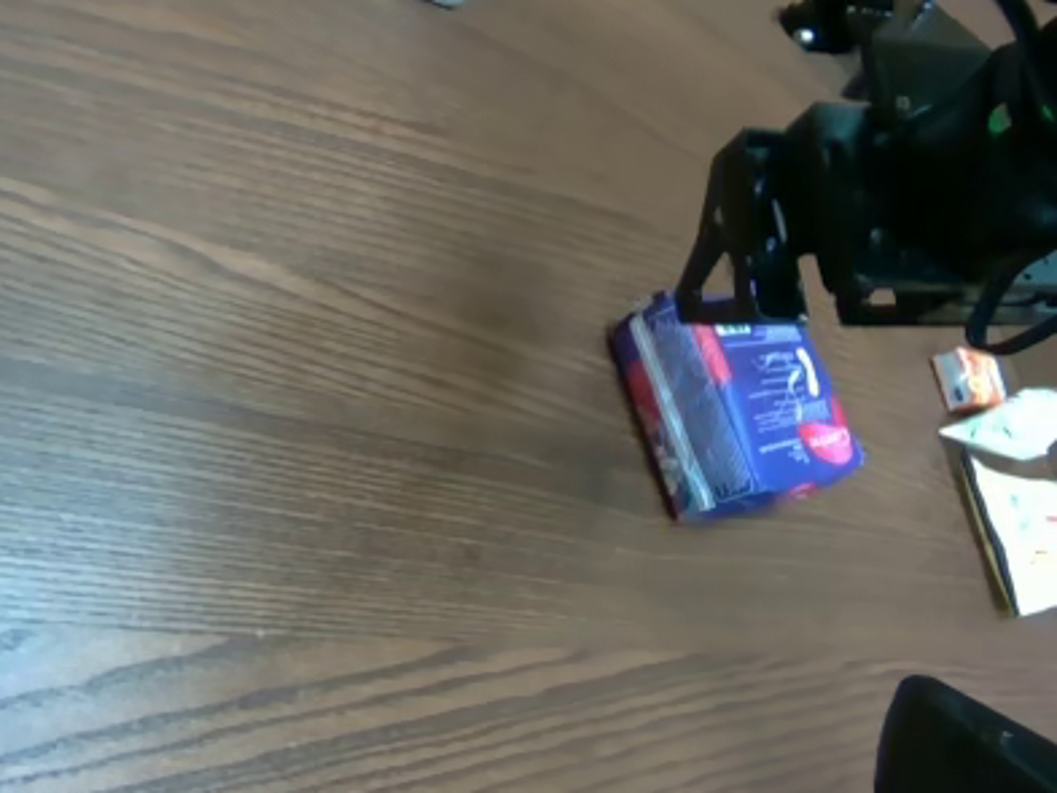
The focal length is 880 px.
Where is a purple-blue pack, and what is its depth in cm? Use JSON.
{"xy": [738, 409], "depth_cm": 44.9}
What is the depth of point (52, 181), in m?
0.332
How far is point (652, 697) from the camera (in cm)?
42.4
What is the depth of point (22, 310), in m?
0.308
